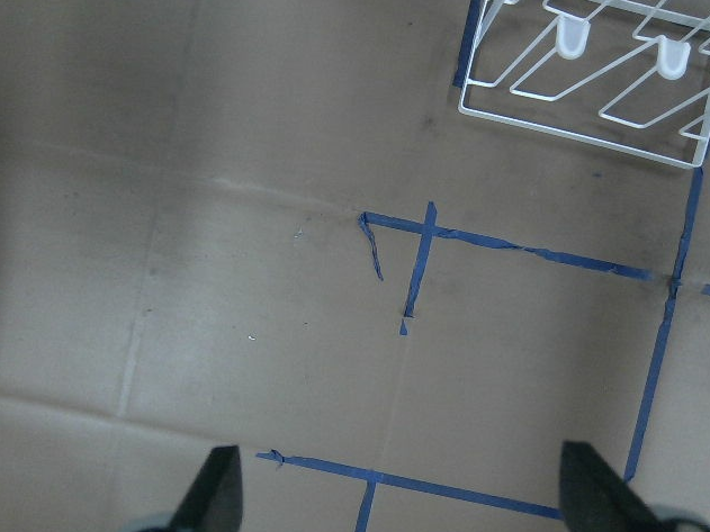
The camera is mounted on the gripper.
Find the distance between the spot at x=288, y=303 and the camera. Looks like 49 cm.
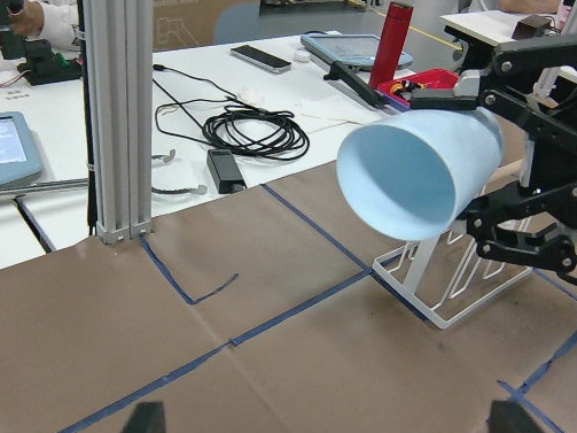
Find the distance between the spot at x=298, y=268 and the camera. Looks like 69 cm.
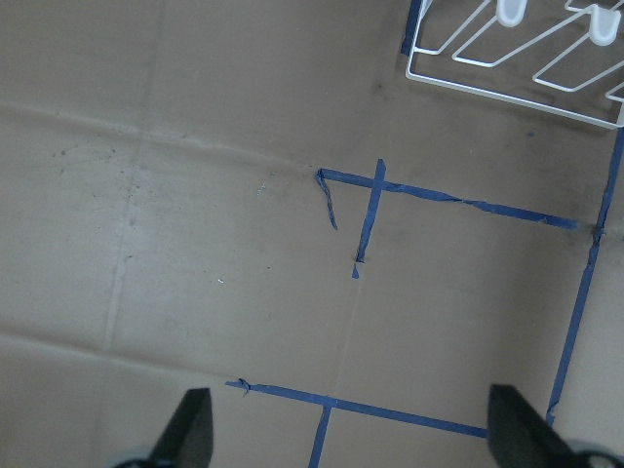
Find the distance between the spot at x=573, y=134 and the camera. Looks like 47 cm.
